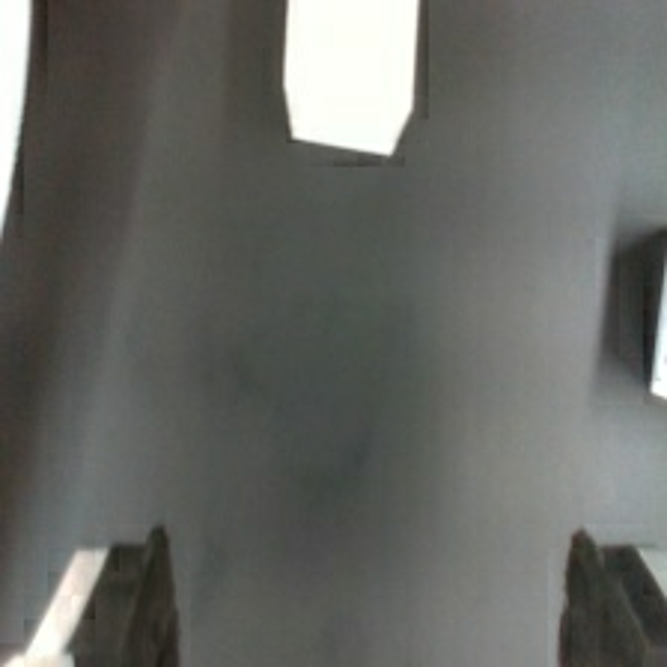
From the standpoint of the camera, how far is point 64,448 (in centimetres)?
13.9

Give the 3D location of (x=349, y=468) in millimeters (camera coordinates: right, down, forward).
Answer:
(4, 24, 143)

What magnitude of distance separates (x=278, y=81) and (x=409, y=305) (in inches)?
2.16

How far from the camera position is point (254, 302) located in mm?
142

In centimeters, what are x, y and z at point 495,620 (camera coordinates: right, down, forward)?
(4.8, 5.1, 14.5)

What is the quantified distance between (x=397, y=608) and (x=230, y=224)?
83mm

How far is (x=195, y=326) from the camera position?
141mm

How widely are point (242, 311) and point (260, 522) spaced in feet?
0.12

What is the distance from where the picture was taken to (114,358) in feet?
0.46

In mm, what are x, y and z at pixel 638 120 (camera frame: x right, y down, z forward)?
(94, -36, 147)

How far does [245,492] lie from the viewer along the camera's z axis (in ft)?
0.47

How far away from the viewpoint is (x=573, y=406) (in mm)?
146

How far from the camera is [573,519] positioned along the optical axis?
14.6 cm

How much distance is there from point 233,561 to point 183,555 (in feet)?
0.05

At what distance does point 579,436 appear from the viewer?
0.480 ft

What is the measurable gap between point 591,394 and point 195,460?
0.12 meters

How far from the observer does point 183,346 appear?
5.55 inches

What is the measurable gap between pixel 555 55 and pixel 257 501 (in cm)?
11.9
